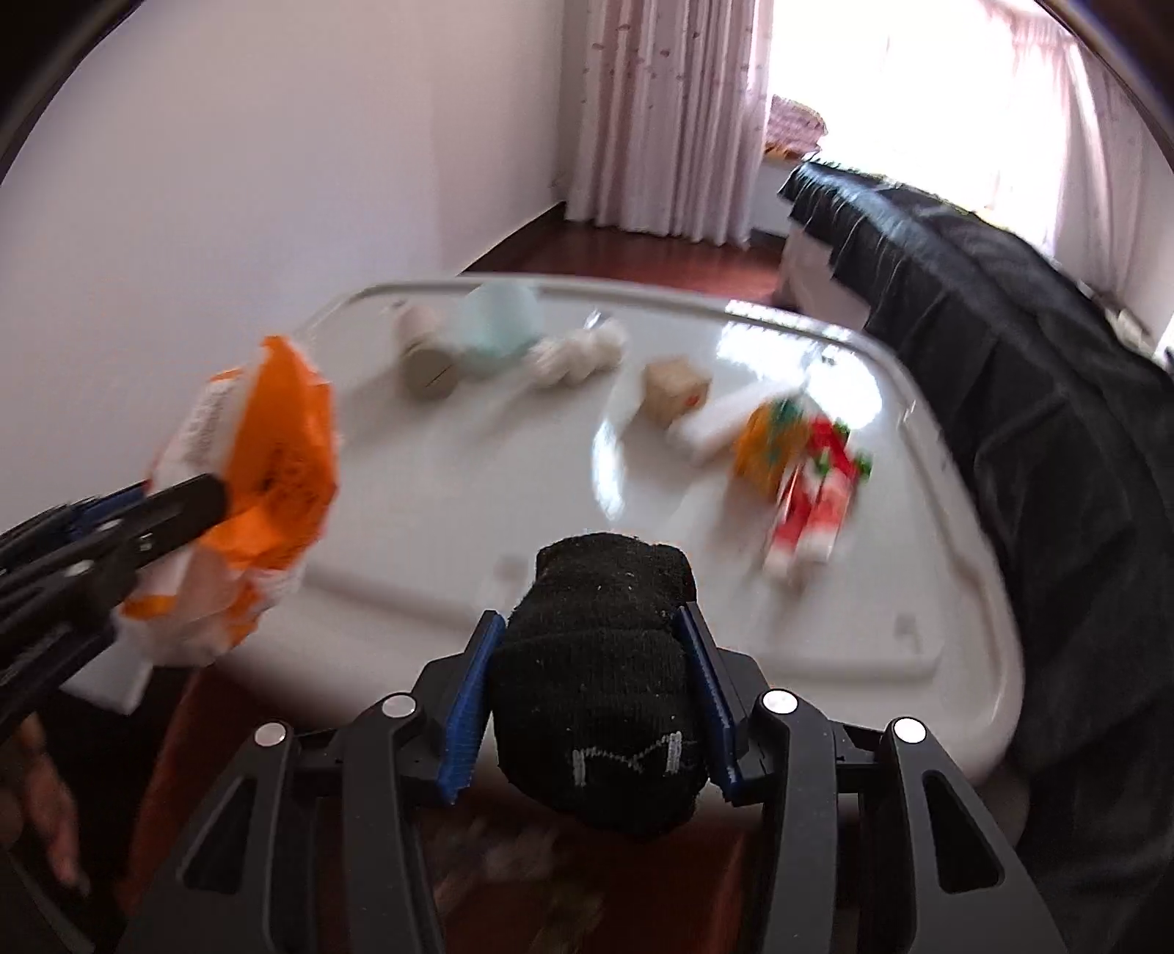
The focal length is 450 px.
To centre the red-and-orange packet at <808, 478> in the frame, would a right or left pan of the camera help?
right
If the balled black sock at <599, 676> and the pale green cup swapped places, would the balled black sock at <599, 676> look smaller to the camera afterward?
yes
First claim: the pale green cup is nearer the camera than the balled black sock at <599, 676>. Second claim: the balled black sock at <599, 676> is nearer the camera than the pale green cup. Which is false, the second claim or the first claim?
the first claim
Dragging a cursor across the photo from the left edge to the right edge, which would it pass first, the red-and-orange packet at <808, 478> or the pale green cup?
the pale green cup
